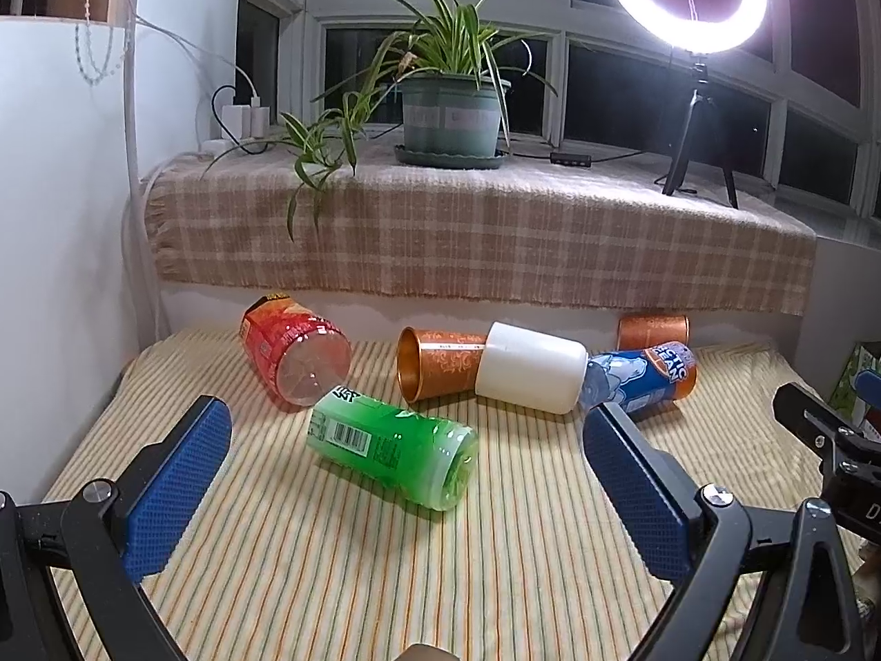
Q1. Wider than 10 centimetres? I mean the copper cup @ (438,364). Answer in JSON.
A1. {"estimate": false}

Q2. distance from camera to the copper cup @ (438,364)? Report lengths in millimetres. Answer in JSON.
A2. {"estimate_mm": 370}

